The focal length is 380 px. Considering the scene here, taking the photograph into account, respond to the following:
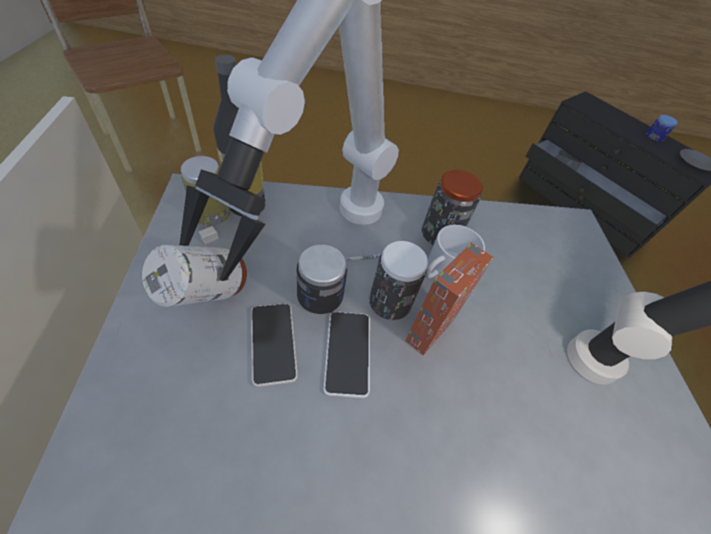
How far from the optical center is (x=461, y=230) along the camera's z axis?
29.17 inches

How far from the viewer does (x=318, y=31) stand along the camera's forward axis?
0.459 meters

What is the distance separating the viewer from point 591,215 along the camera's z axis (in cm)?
92.1

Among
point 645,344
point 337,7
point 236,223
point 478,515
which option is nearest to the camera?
point 337,7

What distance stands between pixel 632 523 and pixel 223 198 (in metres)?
0.730

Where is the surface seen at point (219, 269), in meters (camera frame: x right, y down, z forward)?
(-0.202, 0.003, 0.561)

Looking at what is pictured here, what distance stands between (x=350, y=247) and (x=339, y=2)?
427 mm

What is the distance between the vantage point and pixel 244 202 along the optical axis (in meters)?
0.525

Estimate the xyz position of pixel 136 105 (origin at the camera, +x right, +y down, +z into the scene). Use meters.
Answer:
(-1.385, -1.020, 2.379)

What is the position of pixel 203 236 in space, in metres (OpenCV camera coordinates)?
(-0.289, -0.059, 0.718)

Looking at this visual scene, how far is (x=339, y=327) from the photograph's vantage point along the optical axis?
647mm

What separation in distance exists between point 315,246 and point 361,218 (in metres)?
0.195

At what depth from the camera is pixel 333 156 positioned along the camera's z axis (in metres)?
2.290

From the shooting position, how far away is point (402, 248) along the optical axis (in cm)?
60.5

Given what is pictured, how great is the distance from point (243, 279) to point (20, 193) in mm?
383

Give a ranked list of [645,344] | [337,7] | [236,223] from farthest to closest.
[236,223] > [645,344] > [337,7]

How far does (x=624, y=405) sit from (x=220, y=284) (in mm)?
685

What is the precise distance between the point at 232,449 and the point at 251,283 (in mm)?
280

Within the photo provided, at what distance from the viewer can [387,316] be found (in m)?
0.663

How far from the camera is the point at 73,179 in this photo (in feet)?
2.398

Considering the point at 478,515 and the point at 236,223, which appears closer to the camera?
the point at 478,515

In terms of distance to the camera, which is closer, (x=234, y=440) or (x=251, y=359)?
(x=234, y=440)
